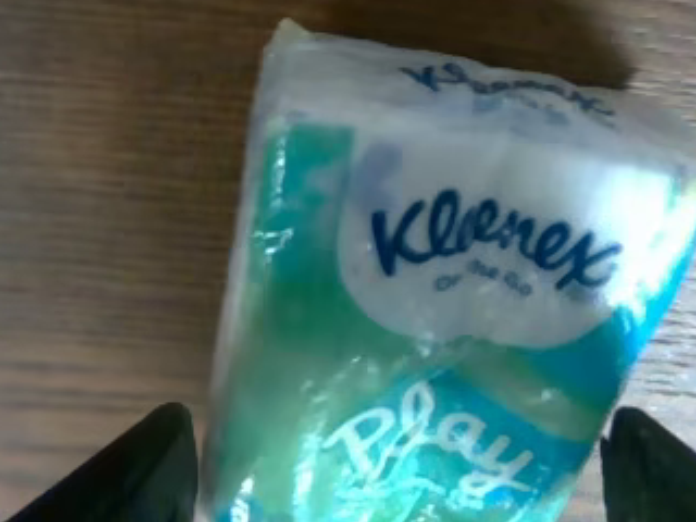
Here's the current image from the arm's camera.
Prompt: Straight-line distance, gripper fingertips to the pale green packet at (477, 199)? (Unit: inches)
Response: 1.6

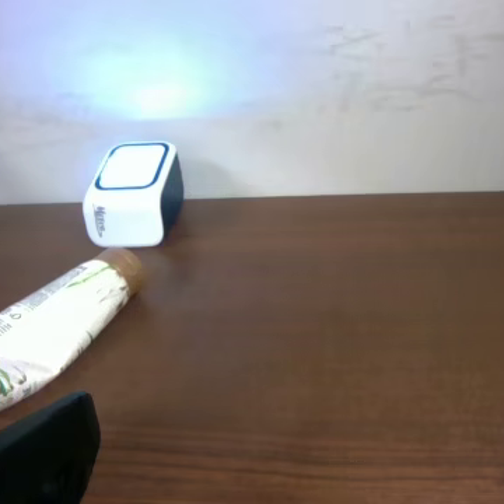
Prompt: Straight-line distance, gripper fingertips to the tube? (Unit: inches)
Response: 12.5

